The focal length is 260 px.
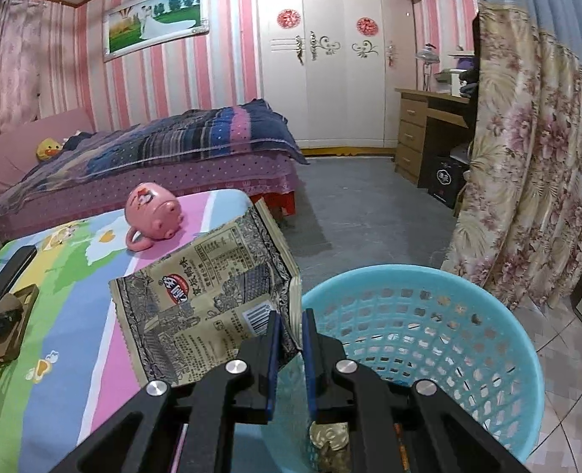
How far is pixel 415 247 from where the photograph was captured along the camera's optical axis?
45.73 inches

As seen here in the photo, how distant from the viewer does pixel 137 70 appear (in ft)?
7.120

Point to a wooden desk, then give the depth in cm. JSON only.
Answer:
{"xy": [428, 133], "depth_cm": 156.0}

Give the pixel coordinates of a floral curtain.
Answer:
[533,175]

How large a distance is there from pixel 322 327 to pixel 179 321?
0.542ft

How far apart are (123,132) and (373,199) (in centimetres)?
231.0

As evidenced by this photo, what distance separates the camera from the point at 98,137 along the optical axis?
2.134 meters

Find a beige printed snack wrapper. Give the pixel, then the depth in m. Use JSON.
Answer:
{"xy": [208, 293], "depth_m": 0.127}

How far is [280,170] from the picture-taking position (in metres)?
1.048

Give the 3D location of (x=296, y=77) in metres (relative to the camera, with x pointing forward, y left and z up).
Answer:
(2.060, -0.056, 1.456)

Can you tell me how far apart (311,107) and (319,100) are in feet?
0.345

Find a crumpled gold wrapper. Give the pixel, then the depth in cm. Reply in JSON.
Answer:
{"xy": [331, 445], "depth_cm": 26.1}

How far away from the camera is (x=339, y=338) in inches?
10.85

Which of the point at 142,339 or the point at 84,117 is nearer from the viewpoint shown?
the point at 142,339

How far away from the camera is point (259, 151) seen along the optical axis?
102.2cm

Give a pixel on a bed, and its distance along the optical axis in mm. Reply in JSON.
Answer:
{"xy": [153, 158], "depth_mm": 976}

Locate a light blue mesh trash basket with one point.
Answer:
(436, 335)

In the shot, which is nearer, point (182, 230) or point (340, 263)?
point (182, 230)

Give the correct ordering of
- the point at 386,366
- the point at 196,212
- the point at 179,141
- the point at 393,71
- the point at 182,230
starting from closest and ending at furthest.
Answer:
1. the point at 386,366
2. the point at 182,230
3. the point at 196,212
4. the point at 179,141
5. the point at 393,71

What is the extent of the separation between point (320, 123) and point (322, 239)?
1.550 m

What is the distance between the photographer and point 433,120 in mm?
1500

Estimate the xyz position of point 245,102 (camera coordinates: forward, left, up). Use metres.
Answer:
(2.653, 0.512, 1.526)

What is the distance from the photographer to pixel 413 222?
136.3 cm
